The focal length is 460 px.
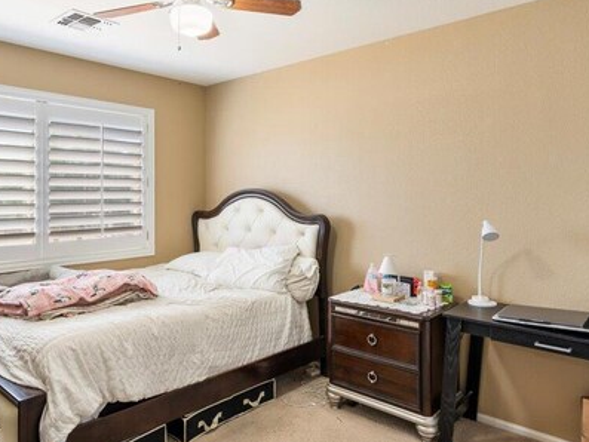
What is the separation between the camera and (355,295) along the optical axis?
304 cm

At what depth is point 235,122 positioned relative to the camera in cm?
419

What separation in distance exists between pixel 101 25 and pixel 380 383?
2.71 metres

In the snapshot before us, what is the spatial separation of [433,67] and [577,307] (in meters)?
1.60

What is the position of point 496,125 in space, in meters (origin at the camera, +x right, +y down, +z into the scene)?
(1.17, -0.57, 2.76)

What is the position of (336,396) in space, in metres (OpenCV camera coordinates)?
(0.25, 1.08, 3.00)

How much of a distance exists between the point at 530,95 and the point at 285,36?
5.02 ft

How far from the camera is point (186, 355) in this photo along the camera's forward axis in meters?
2.53

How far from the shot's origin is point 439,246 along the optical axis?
302cm

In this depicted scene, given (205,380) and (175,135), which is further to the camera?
(175,135)

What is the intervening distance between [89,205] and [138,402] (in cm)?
180

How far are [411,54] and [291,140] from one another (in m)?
1.15

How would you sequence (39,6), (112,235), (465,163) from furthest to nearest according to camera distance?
1. (112,235)
2. (465,163)
3. (39,6)

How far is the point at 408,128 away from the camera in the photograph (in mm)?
3107

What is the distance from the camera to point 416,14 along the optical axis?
2.72 m

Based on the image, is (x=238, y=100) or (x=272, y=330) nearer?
(x=272, y=330)

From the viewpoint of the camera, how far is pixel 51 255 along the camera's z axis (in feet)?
10.9

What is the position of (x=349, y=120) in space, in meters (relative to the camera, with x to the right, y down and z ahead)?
(0.40, -0.74, 3.40)

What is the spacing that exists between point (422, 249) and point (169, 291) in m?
1.67

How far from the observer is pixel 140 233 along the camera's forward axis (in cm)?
393

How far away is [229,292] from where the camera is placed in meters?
3.08

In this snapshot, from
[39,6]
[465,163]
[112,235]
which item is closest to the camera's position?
[39,6]

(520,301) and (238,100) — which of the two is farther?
(238,100)
